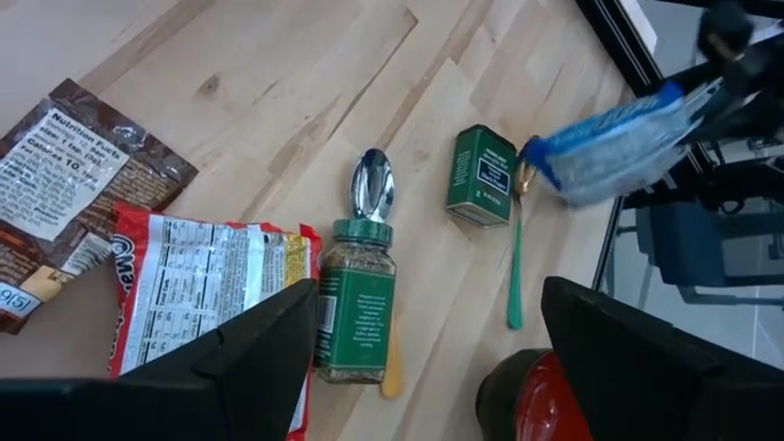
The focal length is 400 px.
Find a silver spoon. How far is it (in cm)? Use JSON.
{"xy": [371, 181], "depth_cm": 30.4}
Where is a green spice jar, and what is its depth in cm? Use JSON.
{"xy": [358, 265], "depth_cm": 26.4}
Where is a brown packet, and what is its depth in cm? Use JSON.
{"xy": [82, 159], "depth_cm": 20.9}
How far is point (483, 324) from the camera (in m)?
0.376
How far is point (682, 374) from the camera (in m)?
0.061
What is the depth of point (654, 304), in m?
2.209
